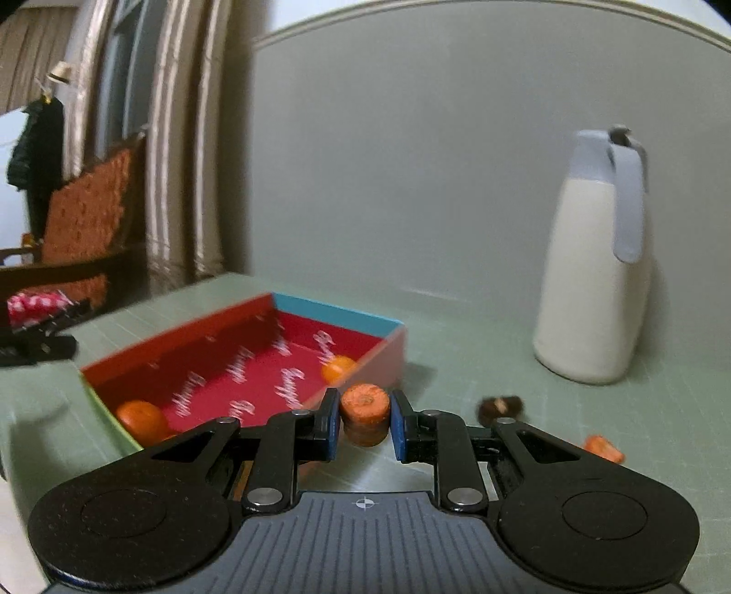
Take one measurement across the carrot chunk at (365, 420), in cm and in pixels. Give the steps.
Physical size: about 2.4 cm
Edge pixels: (365, 383), (365, 447)
Size in pixels = 447 - 383 = 64 px
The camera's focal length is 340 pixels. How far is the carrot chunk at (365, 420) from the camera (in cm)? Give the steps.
Distance from the camera = focal length * physical size / size in pixels = 340 * 2.4 / 64 = 12.8 cm
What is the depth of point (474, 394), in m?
0.305
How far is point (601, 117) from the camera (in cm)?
32.8
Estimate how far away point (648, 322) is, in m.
0.369
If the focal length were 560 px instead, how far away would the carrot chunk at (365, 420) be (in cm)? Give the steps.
Distance from the camera = focal length * physical size / size in pixels = 560 * 2.4 / 64 = 21.0 cm
